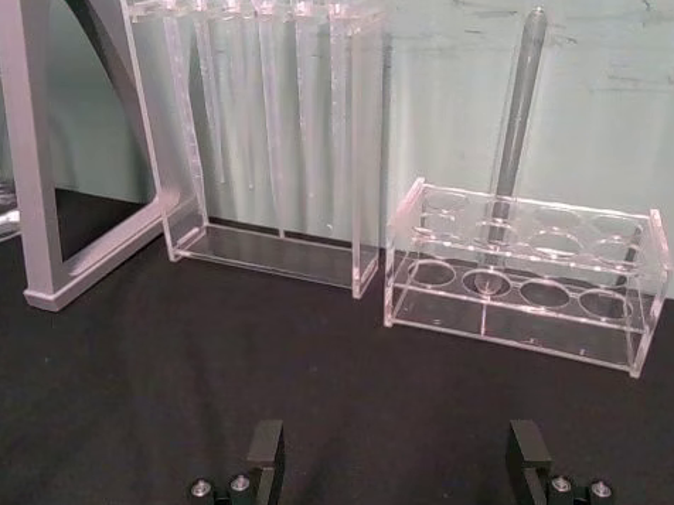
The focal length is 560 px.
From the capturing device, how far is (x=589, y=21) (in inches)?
12.39

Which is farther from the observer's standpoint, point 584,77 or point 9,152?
point 9,152

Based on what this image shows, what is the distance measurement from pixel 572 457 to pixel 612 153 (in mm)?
192

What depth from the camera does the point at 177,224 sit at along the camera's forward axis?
42.8cm

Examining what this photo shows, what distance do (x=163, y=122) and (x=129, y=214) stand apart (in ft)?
0.437

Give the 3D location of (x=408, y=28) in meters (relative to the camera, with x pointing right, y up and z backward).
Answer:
(0.046, 0.144, -0.357)

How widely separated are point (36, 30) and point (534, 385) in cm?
35.1

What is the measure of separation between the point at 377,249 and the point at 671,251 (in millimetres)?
205

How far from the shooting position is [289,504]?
0.249 meters

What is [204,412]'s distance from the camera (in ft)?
0.976

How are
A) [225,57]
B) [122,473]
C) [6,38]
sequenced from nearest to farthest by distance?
[122,473]
[6,38]
[225,57]

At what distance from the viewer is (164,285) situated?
401mm

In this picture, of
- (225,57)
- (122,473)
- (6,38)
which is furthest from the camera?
(225,57)

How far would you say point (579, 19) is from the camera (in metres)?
0.316

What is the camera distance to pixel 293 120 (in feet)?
1.385

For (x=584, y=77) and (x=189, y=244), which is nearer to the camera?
(x=584, y=77)

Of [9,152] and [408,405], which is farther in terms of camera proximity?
[9,152]

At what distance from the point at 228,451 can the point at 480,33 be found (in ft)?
0.923

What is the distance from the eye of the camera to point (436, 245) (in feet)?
1.314

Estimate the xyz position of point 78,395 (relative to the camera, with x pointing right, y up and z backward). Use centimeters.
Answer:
(-14.1, -7.8, -31.1)

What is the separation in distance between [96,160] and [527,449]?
0.484 metres

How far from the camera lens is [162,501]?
0.252 meters

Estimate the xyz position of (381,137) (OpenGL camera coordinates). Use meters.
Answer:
(0.032, 0.083, -0.402)
